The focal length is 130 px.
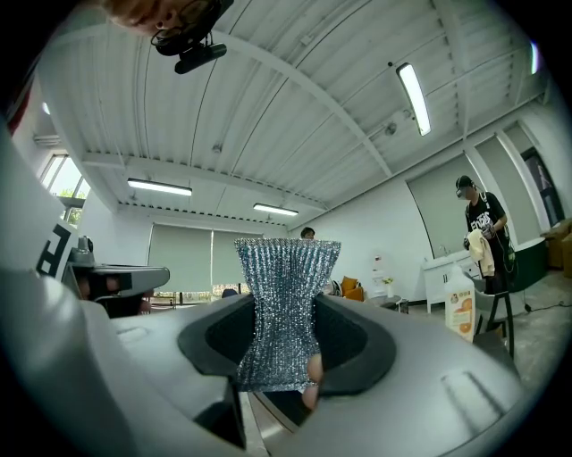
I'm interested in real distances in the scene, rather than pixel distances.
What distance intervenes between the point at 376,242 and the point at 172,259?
16.285ft

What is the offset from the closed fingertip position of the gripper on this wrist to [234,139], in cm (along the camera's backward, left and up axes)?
(-145.8, 69.1, 126.5)

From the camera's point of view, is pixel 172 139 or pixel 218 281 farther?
pixel 218 281

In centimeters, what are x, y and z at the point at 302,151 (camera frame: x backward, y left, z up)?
(-191.2, -25.2, 120.7)

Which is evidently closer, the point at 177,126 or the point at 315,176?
the point at 177,126

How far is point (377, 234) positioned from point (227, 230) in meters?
3.981

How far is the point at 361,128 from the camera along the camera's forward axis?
1.530m

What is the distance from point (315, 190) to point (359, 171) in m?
1.056

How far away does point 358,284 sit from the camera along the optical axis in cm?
279.6

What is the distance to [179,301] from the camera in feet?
8.625

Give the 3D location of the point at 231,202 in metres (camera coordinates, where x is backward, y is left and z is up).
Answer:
(-3.050, 1.316, 0.642)

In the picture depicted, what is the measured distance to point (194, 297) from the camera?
2.913m

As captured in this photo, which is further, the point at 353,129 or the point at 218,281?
the point at 218,281

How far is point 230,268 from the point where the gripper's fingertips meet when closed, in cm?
410.4

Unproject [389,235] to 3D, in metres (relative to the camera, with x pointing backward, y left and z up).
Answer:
(-2.413, -2.146, -0.129)

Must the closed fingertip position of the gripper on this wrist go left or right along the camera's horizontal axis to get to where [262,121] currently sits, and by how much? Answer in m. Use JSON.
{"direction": "left", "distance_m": 0.286}

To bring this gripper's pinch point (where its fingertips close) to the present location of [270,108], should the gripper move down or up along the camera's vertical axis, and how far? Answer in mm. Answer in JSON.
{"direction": "up", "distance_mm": 1437}

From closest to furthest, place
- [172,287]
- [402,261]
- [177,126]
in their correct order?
[177,126], [402,261], [172,287]

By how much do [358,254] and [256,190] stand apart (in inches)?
105.64

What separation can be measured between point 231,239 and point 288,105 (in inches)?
144.92

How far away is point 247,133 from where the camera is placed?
150.9 centimetres

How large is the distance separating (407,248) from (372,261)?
2.465 ft

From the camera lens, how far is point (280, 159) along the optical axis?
2.027 meters

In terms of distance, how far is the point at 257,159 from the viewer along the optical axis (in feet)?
6.456

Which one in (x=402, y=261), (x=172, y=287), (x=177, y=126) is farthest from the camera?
(x=172, y=287)

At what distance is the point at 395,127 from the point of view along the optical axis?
3.666 feet

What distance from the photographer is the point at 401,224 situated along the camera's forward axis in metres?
2.216
